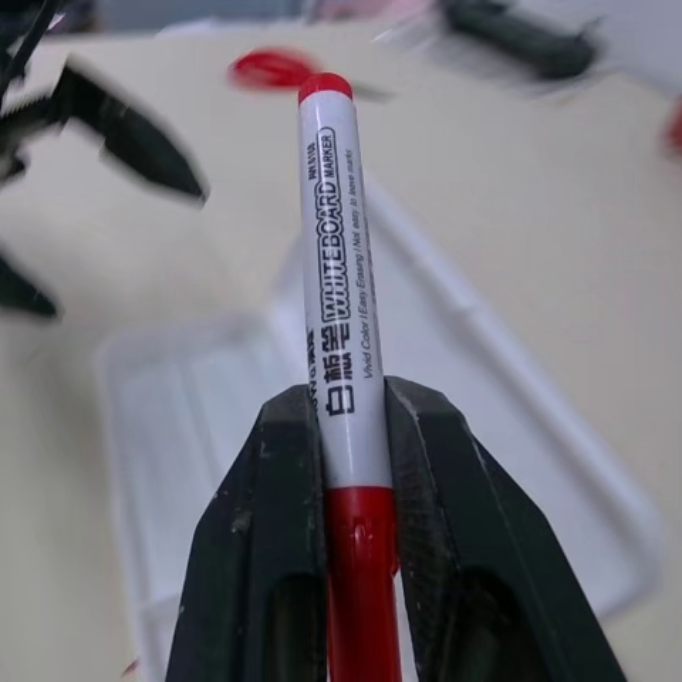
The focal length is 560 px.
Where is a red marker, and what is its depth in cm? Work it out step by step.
Location: (340, 304)
Edge pixels: (310, 381), (383, 376)
Apparent size = √((383 − 310)² + (381 − 376)²) = 73 px
Real size ≈ 1.2 cm
Distance = focal length × real size / apparent size = 560 × 1.2 / 73 = 9.2 cm
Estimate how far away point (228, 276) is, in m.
0.329
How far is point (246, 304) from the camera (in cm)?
31.4
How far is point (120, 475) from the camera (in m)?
0.236
